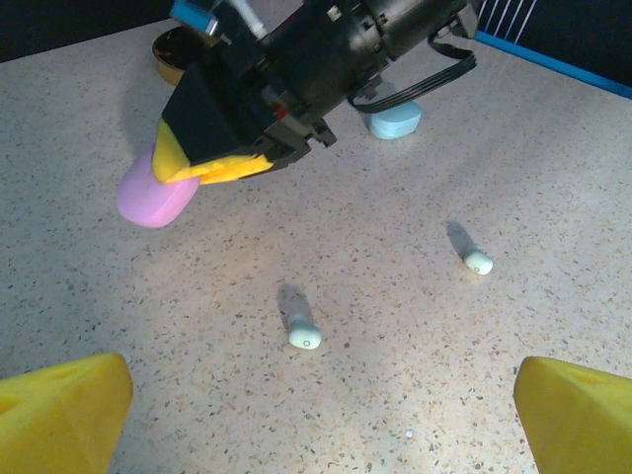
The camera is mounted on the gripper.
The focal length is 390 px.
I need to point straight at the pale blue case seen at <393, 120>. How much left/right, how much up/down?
Right: 7cm, then up: 0cm

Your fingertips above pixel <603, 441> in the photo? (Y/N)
Y

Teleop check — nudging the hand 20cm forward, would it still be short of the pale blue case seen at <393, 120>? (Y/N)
Y

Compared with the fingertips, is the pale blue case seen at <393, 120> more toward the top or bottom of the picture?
Top

